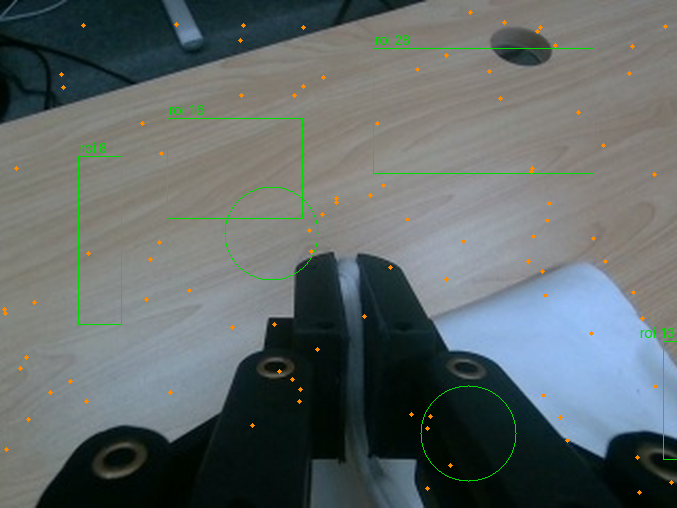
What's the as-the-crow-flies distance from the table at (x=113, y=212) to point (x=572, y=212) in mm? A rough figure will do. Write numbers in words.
two hundred ninety-eight millimetres
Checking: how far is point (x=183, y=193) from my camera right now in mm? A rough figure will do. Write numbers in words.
two hundred ninety-five millimetres
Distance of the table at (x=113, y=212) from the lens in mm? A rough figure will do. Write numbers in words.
two hundred eighty-four millimetres
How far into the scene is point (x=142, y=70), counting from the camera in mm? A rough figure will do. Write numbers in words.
one thousand three hundred forty-three millimetres
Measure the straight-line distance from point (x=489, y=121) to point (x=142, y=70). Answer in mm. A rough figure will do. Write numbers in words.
one thousand three hundred six millimetres
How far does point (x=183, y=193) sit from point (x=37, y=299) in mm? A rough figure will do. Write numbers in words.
one hundred eight millimetres
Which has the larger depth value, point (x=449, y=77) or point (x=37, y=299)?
point (x=449, y=77)
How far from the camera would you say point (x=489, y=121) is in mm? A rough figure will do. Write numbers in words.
three hundred forty-seven millimetres
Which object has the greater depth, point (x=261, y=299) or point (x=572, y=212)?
point (x=572, y=212)
